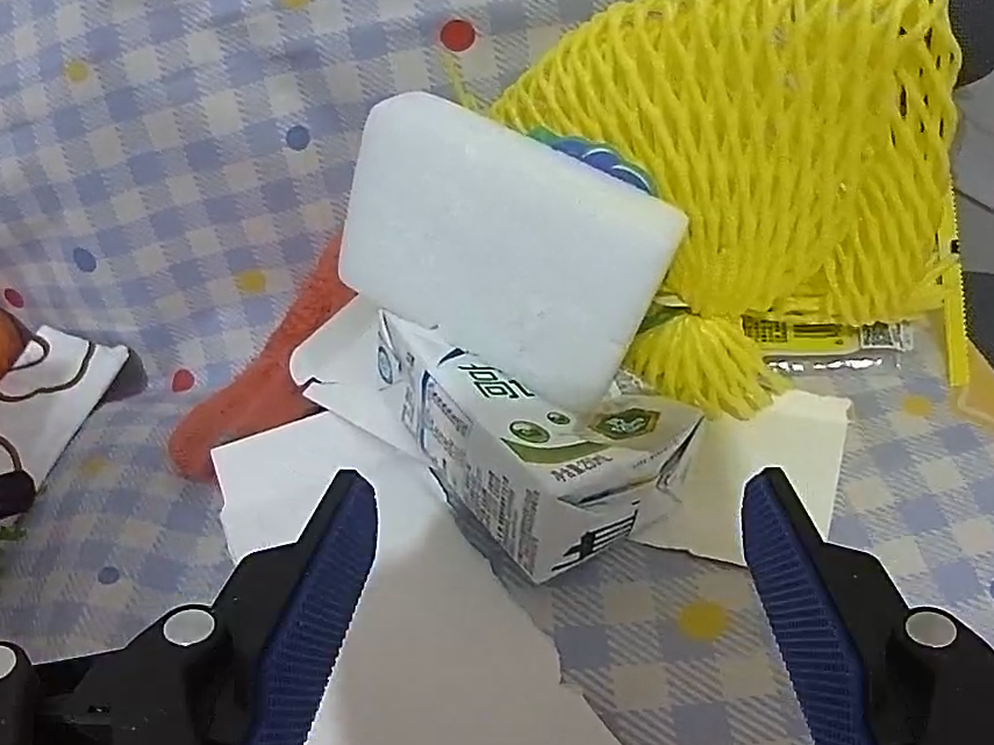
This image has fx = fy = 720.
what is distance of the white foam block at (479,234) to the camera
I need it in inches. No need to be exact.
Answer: I'd estimate 8 inches.
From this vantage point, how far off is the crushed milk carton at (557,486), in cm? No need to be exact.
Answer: Around 19 centimeters.
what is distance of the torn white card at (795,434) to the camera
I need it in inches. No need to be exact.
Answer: It's roughly 10 inches from the lens.
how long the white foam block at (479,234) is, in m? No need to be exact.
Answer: Roughly 0.10 meters at its longest.
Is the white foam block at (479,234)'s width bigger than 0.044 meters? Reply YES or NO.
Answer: YES
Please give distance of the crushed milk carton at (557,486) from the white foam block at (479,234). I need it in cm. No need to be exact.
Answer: roughly 8 centimeters
